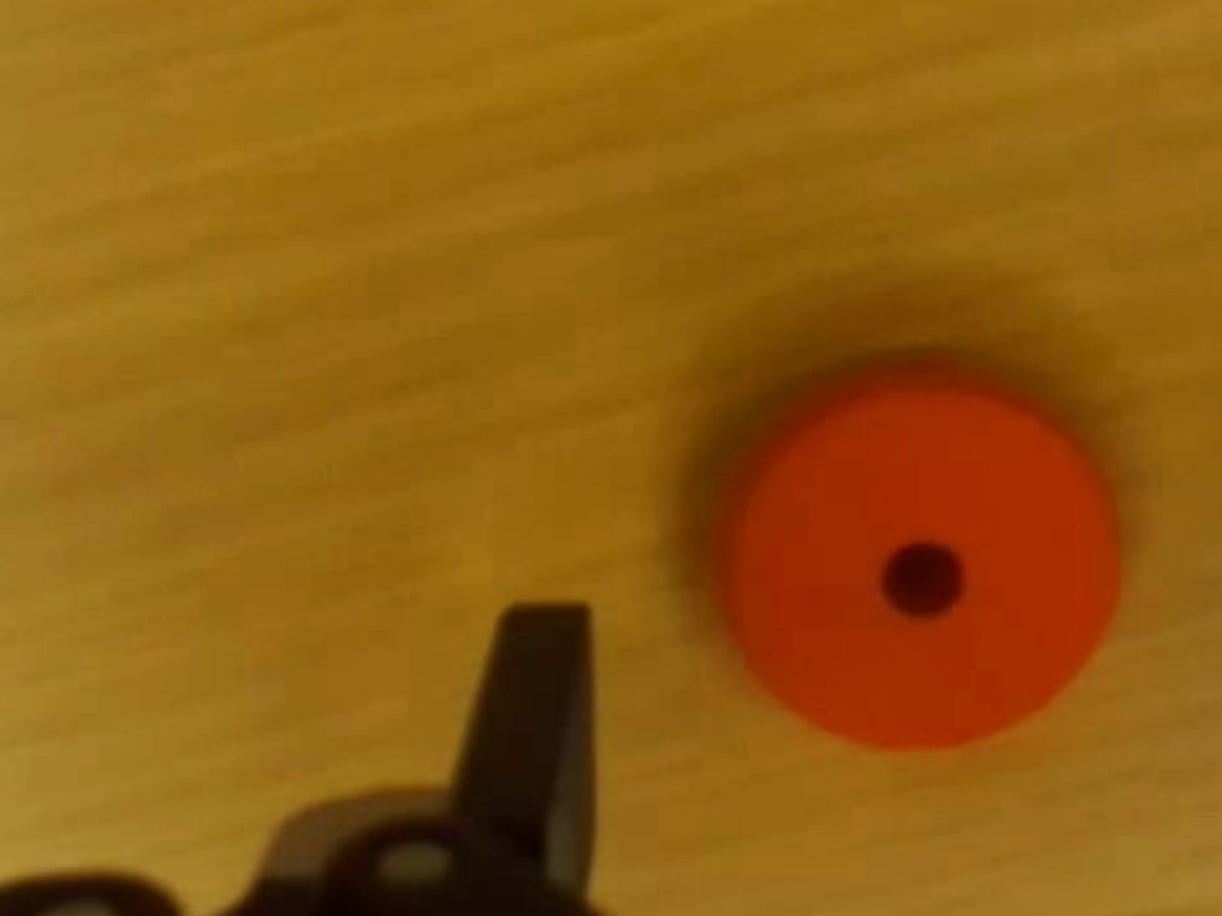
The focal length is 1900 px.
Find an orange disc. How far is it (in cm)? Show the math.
Pixel: (919, 546)
Edges: (782, 698), (1055, 424)
Apparent size = sqrt((1055 - 782)^2 + (698 - 424)^2) = 387 px
Real size: about 3.5 cm
Distance from the camera = focal length * real size / apparent size = 1900 * 3.5 / 387 = 17.2 cm
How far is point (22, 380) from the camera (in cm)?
17.1
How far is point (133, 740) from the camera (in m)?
0.182
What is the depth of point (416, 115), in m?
0.165
